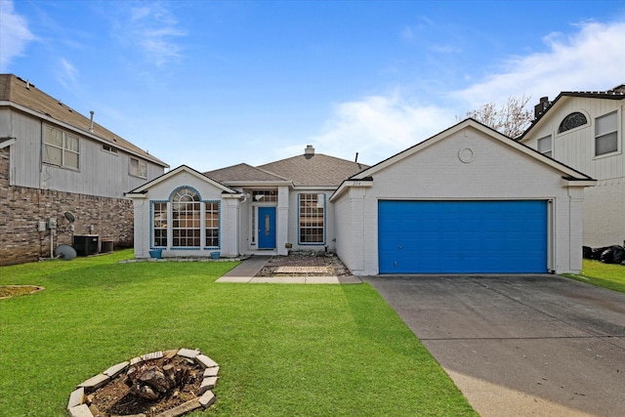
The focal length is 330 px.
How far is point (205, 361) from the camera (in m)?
4.09
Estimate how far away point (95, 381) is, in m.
3.59
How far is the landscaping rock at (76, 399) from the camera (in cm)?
330.9
